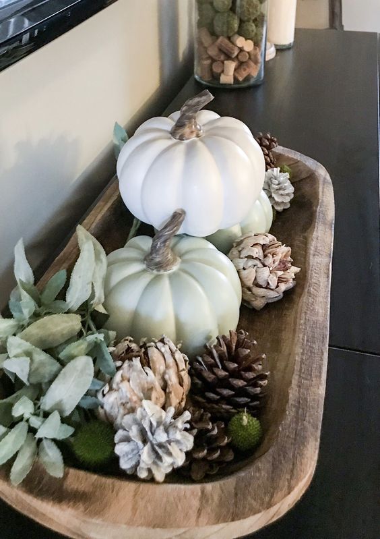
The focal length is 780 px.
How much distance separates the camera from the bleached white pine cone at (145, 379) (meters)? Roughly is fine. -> Approx. 0.67 m
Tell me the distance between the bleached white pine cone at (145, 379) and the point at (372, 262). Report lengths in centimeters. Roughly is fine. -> Approx. 39 cm
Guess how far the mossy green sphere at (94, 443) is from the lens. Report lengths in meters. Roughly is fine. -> Approx. 0.66 m
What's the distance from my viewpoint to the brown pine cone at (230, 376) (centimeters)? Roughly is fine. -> Approx. 72 cm
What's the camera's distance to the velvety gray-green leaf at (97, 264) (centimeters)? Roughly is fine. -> Approx. 71 cm
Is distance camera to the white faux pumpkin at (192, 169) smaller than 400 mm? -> No
